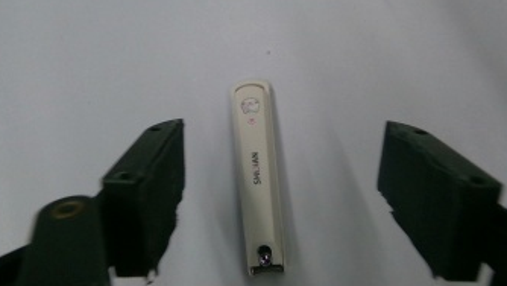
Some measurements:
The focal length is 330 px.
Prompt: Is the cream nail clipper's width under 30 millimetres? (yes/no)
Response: yes

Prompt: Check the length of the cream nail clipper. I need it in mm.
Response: 71 millimetres

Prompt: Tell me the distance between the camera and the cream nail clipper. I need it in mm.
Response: 121 millimetres

